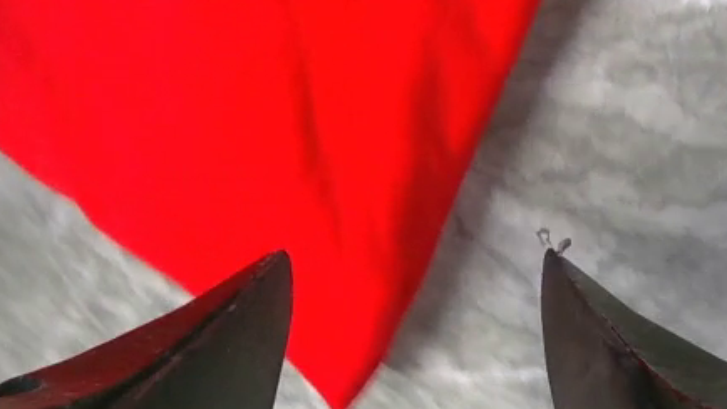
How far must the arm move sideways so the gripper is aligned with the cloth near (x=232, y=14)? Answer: Looks like 5.3 cm left.
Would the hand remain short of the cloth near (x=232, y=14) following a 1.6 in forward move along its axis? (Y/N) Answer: Y
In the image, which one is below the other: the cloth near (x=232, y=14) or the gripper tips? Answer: The gripper tips appear below the cloth near (x=232, y=14) in the image.
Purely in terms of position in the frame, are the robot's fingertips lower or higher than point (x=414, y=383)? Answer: In the frame, the robot's fingertips appear higher than point (x=414, y=383).
